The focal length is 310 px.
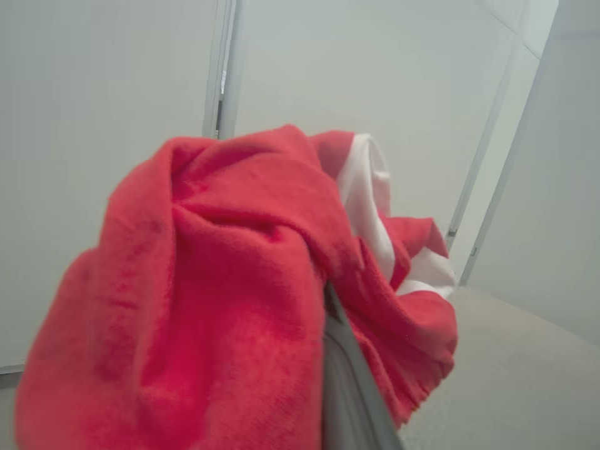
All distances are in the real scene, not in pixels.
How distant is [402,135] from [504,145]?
14.15 inches

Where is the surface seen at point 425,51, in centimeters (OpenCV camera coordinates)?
(39.9, -55.3, 98.3)

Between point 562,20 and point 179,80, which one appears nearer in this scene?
point 179,80

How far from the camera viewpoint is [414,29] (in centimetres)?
93.1

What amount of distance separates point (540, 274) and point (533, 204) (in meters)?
0.196

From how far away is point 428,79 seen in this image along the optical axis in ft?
3.399

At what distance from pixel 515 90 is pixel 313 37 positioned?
74.8cm

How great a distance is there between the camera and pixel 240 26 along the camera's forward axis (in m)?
0.679

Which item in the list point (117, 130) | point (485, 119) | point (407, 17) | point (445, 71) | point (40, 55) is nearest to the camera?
point (40, 55)

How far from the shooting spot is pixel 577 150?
0.805m

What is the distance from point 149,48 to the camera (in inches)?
23.61

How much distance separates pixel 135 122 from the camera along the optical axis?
63.0 centimetres

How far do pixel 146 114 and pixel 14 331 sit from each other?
560 mm

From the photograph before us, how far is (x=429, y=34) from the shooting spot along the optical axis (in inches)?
37.99

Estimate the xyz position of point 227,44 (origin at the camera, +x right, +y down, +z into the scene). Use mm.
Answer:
(-165, -409, 681)

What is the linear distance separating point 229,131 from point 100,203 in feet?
1.086

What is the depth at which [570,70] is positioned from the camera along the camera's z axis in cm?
82.0

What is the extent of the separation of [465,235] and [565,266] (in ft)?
1.271

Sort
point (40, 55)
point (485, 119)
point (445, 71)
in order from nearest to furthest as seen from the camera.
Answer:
point (40, 55) < point (445, 71) < point (485, 119)

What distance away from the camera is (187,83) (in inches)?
25.99

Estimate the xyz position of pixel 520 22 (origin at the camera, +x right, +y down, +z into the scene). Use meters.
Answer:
(0.766, -0.704, 1.057)

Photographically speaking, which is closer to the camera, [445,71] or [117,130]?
[117,130]
